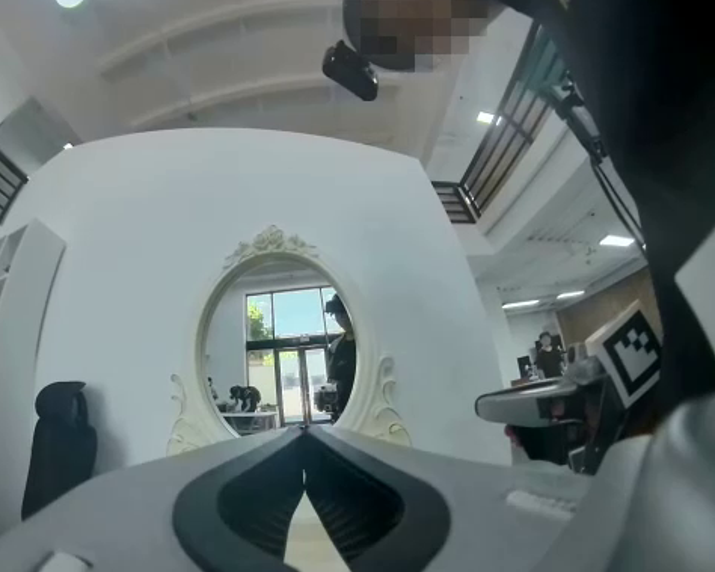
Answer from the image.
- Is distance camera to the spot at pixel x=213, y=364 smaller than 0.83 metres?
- yes
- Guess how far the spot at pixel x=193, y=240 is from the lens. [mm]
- 712 millimetres
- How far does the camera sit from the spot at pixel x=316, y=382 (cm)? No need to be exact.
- 58 centimetres
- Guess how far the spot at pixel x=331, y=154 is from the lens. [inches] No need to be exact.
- 39 inches
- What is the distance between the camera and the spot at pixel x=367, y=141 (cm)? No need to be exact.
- 468 centimetres
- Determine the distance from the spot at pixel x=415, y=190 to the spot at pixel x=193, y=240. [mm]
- 911 millimetres
